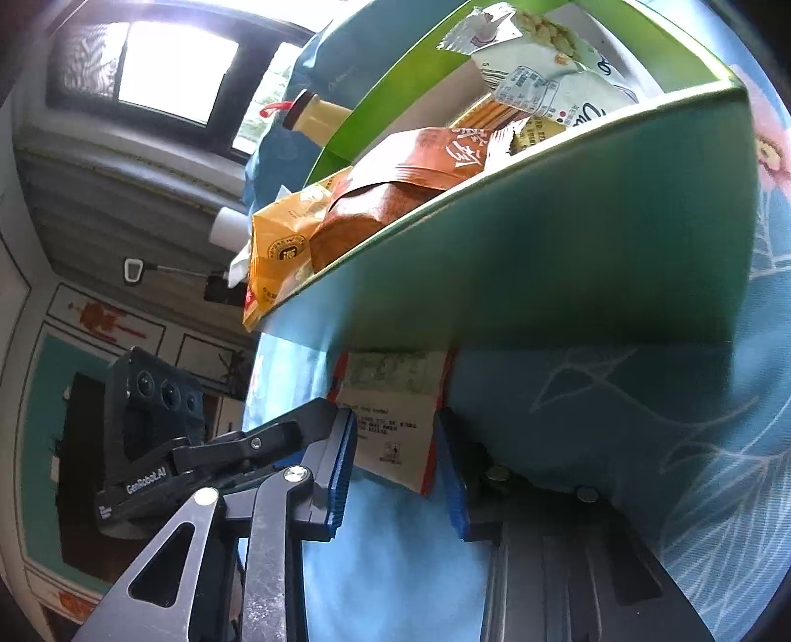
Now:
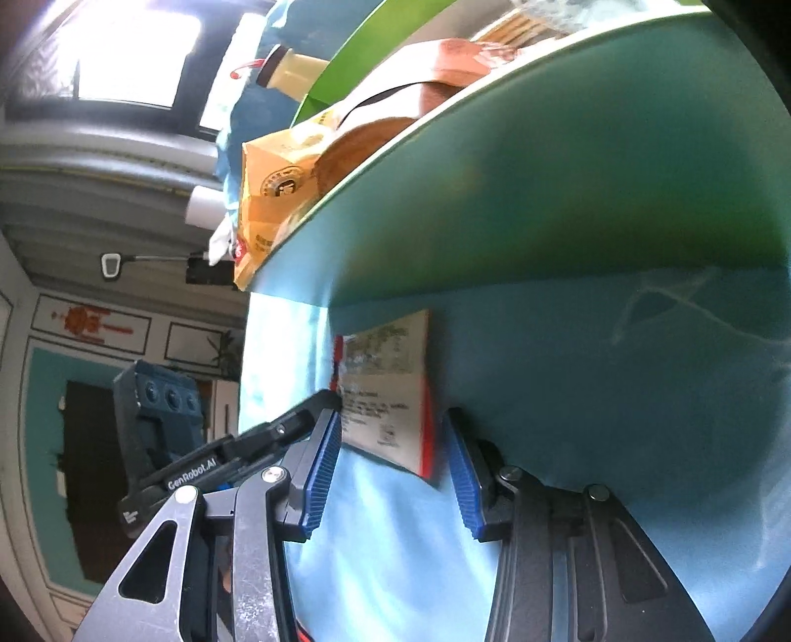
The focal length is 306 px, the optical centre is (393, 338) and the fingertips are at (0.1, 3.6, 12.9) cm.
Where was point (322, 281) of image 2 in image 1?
[320, 333]
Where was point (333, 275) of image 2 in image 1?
[331, 329]
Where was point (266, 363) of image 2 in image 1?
[269, 390]
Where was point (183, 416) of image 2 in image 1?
[179, 414]
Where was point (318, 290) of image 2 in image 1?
[317, 338]
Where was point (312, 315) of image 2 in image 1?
[312, 355]
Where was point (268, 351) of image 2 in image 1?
[272, 379]
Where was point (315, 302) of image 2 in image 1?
[315, 347]
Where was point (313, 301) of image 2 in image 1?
[313, 346]
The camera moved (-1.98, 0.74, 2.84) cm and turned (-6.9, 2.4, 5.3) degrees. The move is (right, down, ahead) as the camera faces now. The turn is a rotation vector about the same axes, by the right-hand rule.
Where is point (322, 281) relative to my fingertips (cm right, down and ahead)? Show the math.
Same point in image 1: (320, 333)
Lens distortion: small
With the camera's turn undone = (320, 333) rotated by (6.9, -2.4, -5.3) degrees = (304, 303)
Shift in y = 303 - 281 = 22 px
Pixels from centre = 303 - 338 = -35 px
Depth = (focal length × move down - pixels from centre × move ahead) / shift = (306 × 0.74 - (-35) × 2.84) / 22 = (226.44 - (-99.4)) / 22 = 325.84 / 22 = 14.8 cm
Right of the camera = (x - centre x) × depth / focal length = (322 - 393) × 14.8 / 306 = -3.4 cm
Down from the camera = (y - centre y) × depth / focal length = (281 - 338) × 14.8 / 306 = -2.8 cm
Offset = (right, down, depth) - fingertips = (-3.4, -2.8, 14.8) - (0.1, 3.6, 12.9) = (-3.5, -6.4, 1.9) cm
Between the fingers? no
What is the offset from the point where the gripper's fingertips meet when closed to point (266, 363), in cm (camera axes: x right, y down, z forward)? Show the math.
Same point in image 1: (269, 390)
Lens distortion: small
With the camera's turn undone = (269, 390) rotated by (6.9, -2.4, -5.3) degrees = (260, 365)
Shift in x = 260 - 266 = -6 px, too small to triangulate
Depth ≈ 32.1 cm
Right of the camera ≈ -14.2 cm
Down from the camera ≈ 2.9 cm
Offset = (right, down, depth) - fingertips = (-14.2, 2.9, 32.1) - (0.1, 3.6, 12.9) = (-14.3, -0.7, 19.2) cm
Between the fingers? no
